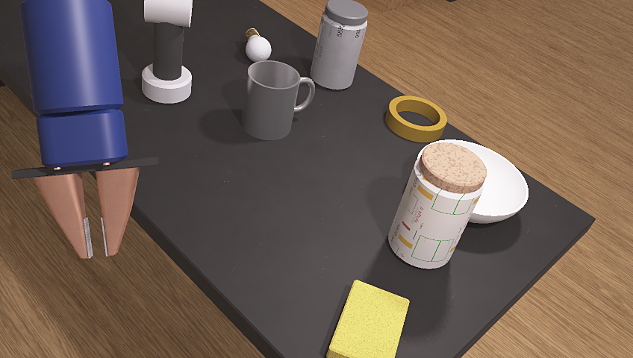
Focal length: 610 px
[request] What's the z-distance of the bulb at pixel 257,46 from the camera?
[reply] 105.0 centimeters
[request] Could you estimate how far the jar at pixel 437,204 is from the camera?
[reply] 70.0 centimeters
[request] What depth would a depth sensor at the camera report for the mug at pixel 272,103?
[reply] 87.4 centimeters
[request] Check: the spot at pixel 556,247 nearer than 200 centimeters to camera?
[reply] Yes
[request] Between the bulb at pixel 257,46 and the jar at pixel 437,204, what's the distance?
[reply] 49.8 centimeters
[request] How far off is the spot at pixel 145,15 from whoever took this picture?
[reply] 84.8 centimeters
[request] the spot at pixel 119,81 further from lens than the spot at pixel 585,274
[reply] No
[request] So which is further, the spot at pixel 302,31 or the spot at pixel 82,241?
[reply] The spot at pixel 302,31
